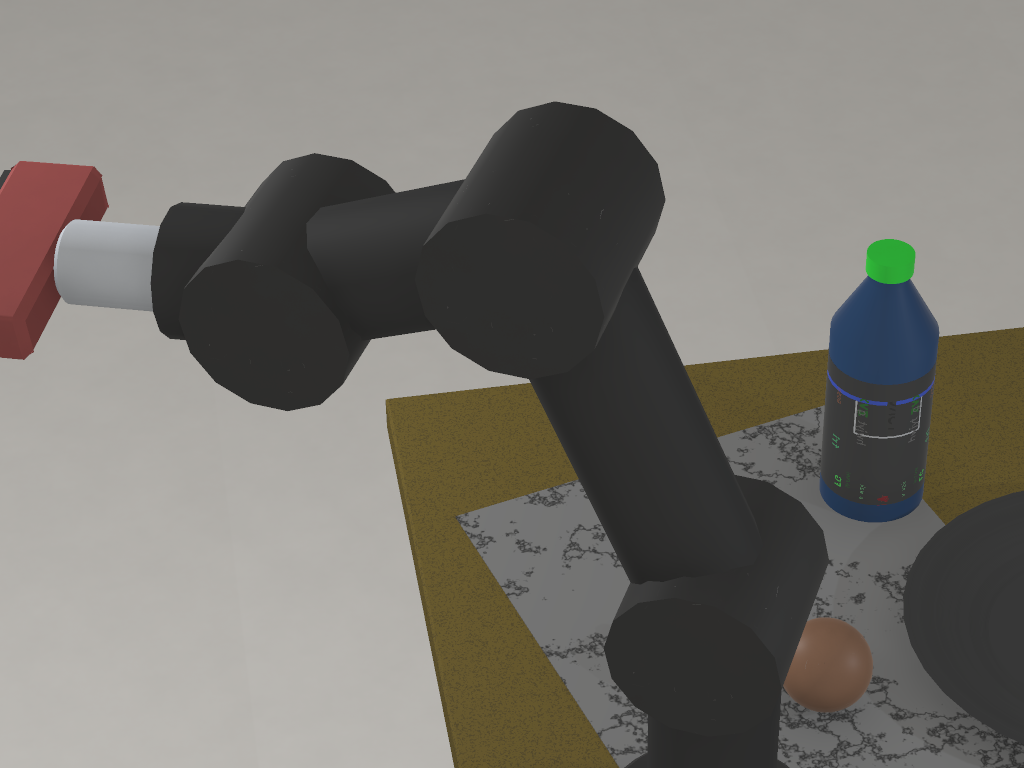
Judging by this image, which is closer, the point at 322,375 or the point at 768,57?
the point at 322,375

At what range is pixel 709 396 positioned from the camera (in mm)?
1866

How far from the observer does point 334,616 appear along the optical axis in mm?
3050

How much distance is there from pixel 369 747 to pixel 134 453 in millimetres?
590

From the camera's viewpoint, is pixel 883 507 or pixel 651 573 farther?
pixel 883 507

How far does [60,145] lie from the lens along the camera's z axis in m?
3.835

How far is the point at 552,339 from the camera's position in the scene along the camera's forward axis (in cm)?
127.4

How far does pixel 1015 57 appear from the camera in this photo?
397.8cm

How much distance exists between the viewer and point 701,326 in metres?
3.470

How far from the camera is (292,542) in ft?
10.340

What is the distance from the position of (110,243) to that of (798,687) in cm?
49.2

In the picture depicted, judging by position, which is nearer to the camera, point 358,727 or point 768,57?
point 358,727

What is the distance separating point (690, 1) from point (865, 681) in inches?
103.97

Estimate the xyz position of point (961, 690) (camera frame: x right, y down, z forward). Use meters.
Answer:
(0.269, 0.184, 1.609)

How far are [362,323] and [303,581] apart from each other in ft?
5.806

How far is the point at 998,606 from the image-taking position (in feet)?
5.532

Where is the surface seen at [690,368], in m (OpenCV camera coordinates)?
(0.126, -0.011, 1.891)
